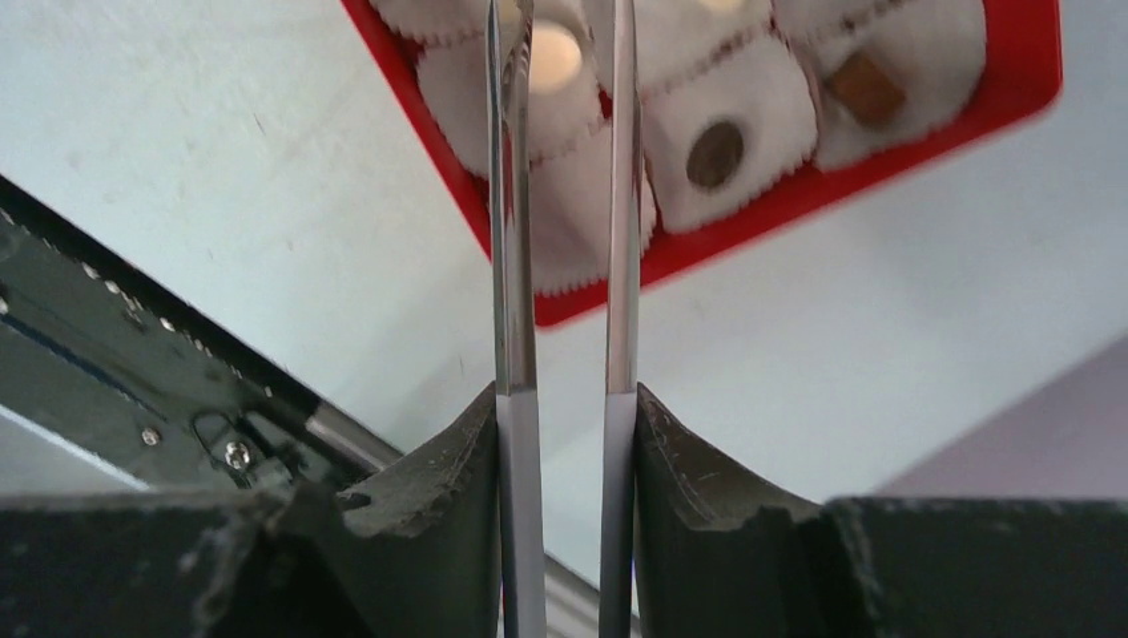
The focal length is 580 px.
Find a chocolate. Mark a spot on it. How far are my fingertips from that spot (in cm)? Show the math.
Where the fingertips would meet: at (566, 389), depth: about 14.9 cm
Chocolate: at (863, 89), depth: about 27.1 cm
Forward = object depth - fingertip depth = 27.1 - 14.9 = 12.2 cm
Right of the fingertips: about 14.1 cm
Down from the fingertips: about -12.8 cm
Distance = sqrt(forward^2 + right^2 + down^2) = sqrt(12.2^2 + 14.1^2 + (-12.8)^2) = 22.6 cm
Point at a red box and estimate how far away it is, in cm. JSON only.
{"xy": [1020, 87], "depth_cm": 24.7}
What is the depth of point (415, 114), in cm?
24.5
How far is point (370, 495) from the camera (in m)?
0.076
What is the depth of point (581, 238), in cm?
29.4
